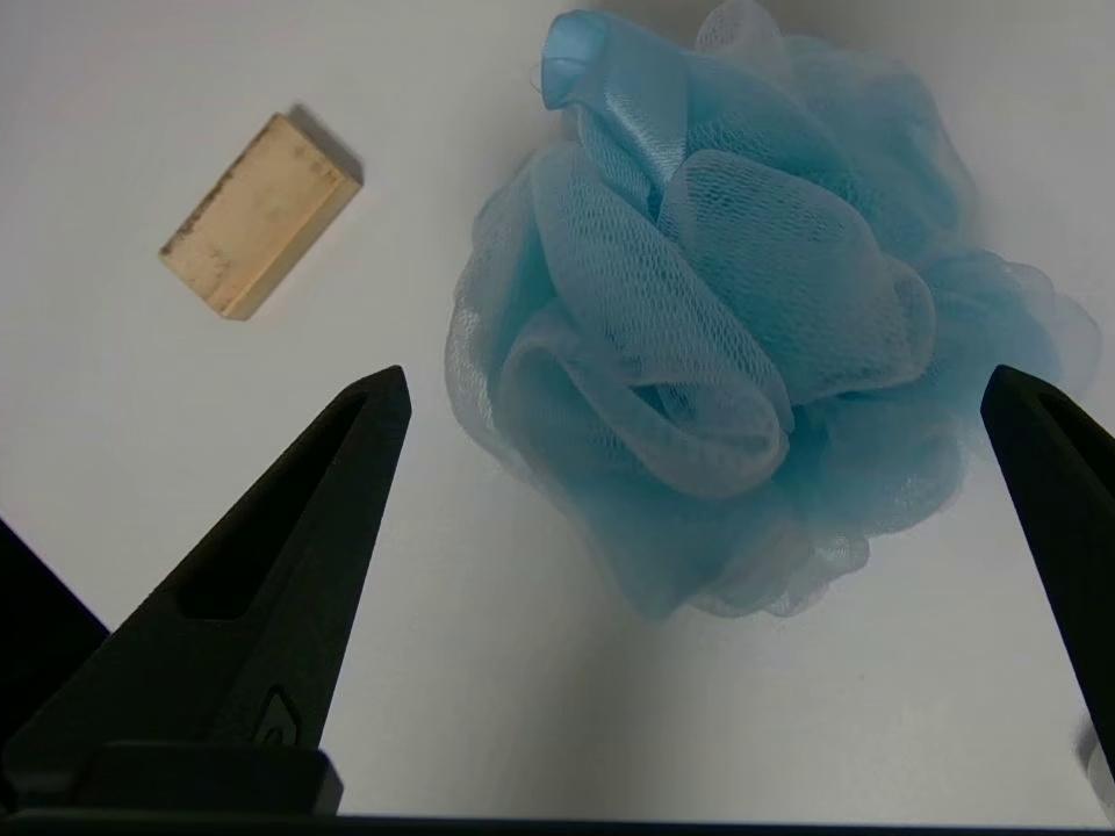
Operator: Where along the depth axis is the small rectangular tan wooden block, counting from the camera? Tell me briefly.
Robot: Approximately 236 mm.
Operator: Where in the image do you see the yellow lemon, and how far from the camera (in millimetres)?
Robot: I'd need a view that shows the yellow lemon, and this one doesn't.
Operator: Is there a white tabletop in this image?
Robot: yes
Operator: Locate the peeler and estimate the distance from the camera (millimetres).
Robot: I can't answer that: there isn't a peeler in the photo.
